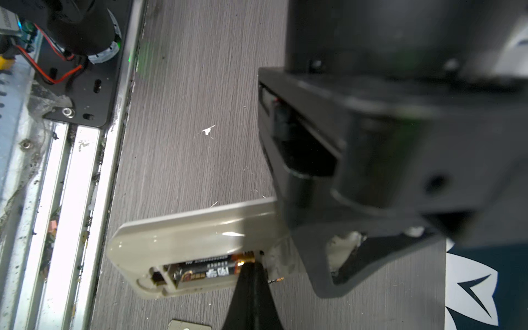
1. Assuming camera axes x right, y down, z forward, what's the position vector of the remote control with respect to the gripper fingertips, in inches?
(-1.0, -0.8, -0.4)
2. How is the seated battery positioned relative to the gripper's fingertips? Answer with x, y, z in inches, where the camera axes are x right, y down, z forward.
(-0.9, 0.0, 0.0)
